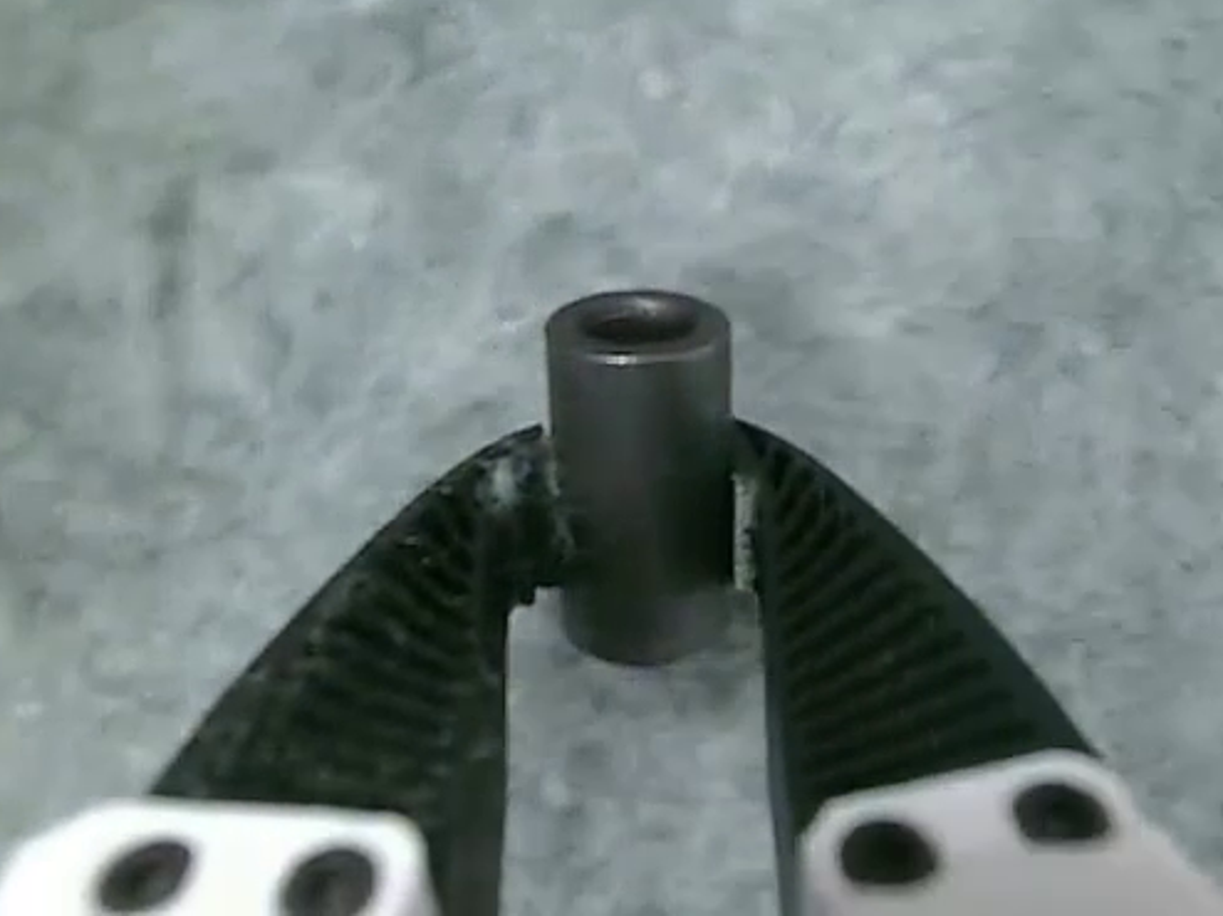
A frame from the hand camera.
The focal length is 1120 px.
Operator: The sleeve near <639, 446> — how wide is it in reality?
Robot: 18 mm.
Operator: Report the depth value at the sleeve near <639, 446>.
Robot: 109 mm.
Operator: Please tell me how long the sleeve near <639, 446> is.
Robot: 39 mm.
